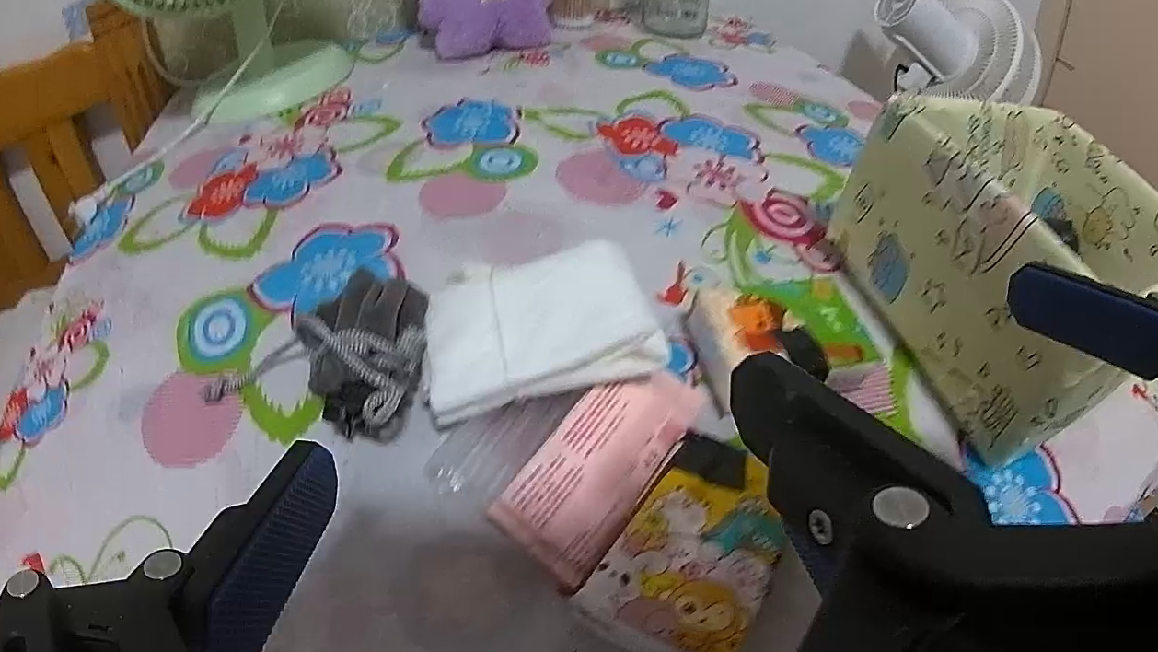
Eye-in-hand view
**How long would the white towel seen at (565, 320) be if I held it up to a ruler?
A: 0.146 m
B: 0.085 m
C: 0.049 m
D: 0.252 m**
B

